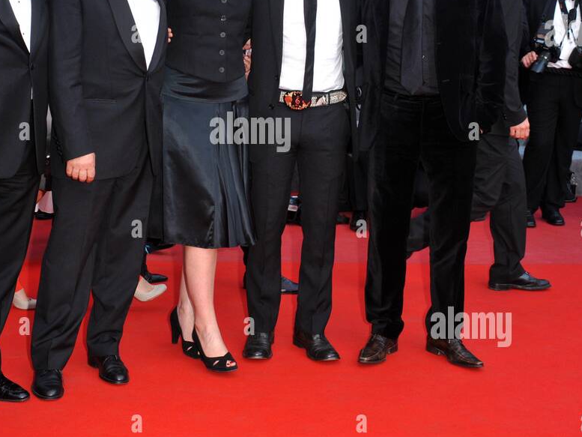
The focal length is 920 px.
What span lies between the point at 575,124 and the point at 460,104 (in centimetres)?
297

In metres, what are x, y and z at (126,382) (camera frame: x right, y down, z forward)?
(-0.58, 0.58, 3.30)

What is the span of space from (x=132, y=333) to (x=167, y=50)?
4.15 feet

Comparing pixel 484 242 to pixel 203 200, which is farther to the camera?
pixel 484 242

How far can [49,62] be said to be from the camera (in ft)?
9.65

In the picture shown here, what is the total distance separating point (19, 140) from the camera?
2.81 metres

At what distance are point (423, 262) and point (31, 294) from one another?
2106mm

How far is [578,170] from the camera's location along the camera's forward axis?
7.03 metres

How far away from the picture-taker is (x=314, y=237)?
11.8 feet

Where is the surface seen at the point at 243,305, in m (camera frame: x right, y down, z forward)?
(-0.22, 0.41, 4.34)

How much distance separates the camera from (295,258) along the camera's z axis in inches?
202

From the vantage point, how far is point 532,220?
237 inches

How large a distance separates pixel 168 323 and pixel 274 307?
0.62 meters

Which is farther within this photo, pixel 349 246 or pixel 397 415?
pixel 349 246

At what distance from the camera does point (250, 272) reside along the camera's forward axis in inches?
142

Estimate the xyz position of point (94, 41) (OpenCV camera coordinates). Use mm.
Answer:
(-655, -587, 3016)

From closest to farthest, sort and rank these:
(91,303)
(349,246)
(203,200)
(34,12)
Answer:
1. (34,12)
2. (203,200)
3. (91,303)
4. (349,246)

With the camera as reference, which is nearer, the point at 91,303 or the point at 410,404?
the point at 410,404

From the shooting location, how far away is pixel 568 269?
199 inches

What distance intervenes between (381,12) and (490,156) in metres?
1.31

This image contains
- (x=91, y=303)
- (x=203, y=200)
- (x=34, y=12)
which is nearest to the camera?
(x=34, y=12)

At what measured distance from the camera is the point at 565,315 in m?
4.23

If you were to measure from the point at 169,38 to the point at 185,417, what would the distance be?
1318 mm
